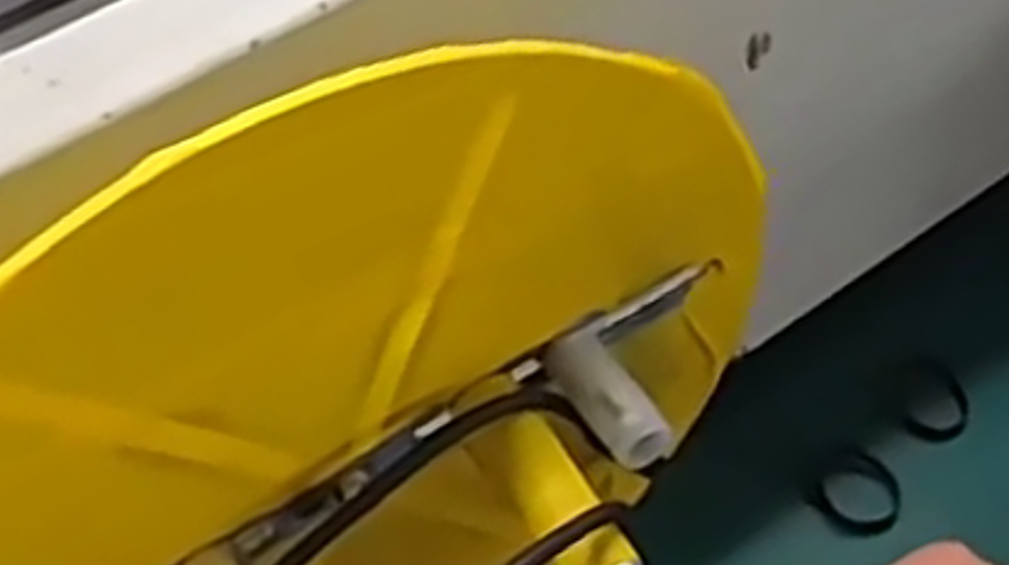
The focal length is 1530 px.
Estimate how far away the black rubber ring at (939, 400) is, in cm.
48.9
